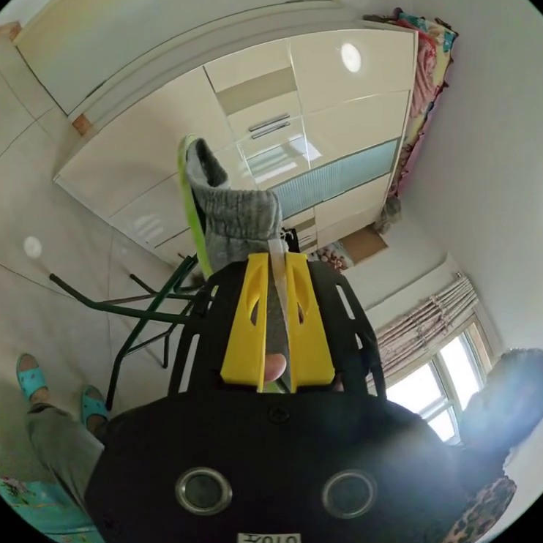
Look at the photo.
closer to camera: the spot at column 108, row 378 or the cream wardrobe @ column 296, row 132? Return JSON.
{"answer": "spot at column 108, row 378"}

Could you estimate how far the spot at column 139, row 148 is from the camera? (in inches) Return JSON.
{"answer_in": 33.1}

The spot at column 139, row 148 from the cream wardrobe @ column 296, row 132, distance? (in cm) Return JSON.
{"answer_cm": 99.5}

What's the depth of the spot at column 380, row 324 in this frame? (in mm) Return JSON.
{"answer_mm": 2635}

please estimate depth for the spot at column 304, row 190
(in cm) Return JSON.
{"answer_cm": 178.1}

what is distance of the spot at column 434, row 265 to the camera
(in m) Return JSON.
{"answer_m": 2.703}

